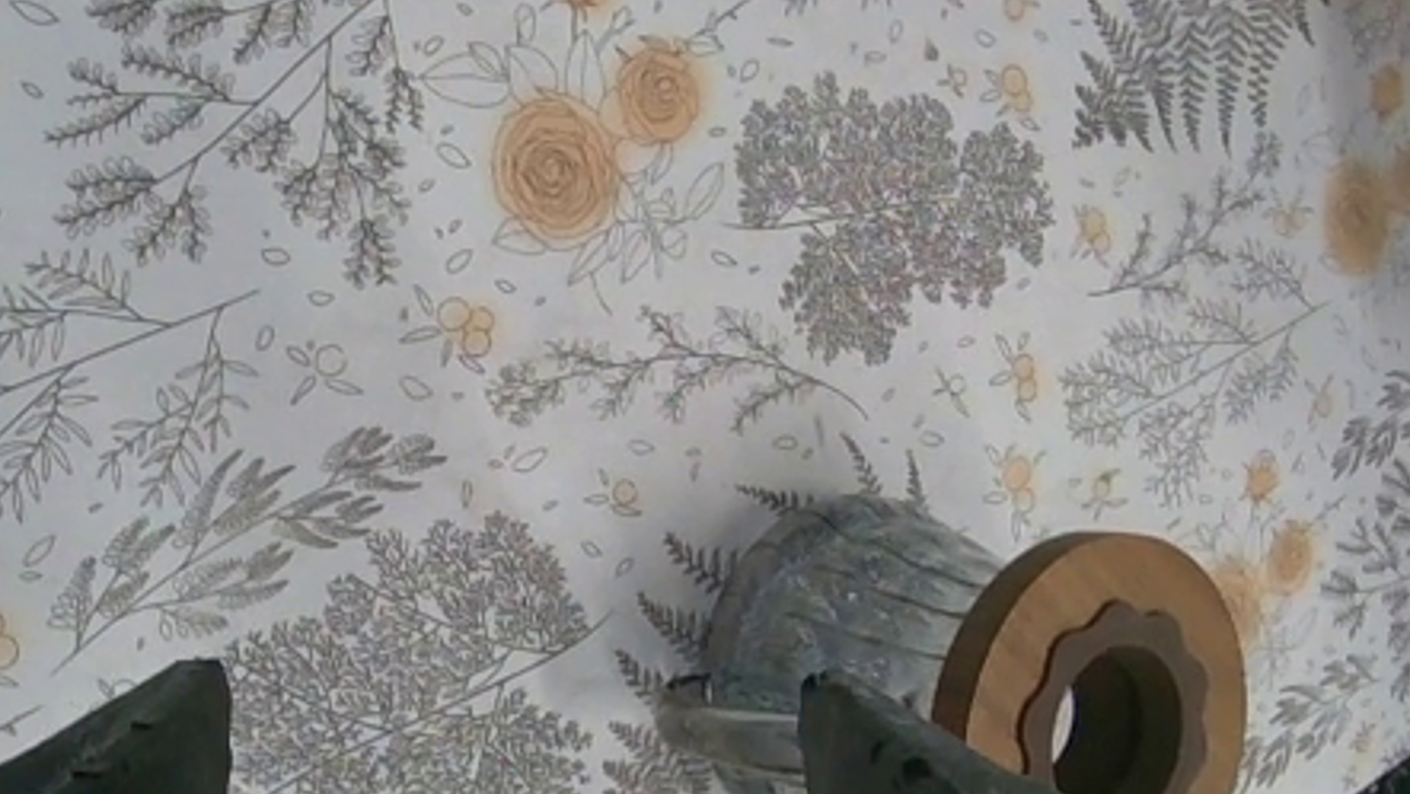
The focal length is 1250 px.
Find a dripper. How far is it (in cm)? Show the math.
Location: (904, 632)
Edges: (707, 669), (1242, 677)
Apparent span = √((1242 - 707)² + (677 - 669)²) = 535 px
Actual span ≈ 13.7 cm
Distance from the camera = focal length · actual span / apparent span = 1250 · 13.7 / 535 = 32.0 cm
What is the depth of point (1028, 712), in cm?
28.5
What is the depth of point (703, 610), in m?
0.376
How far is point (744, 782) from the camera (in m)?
0.353
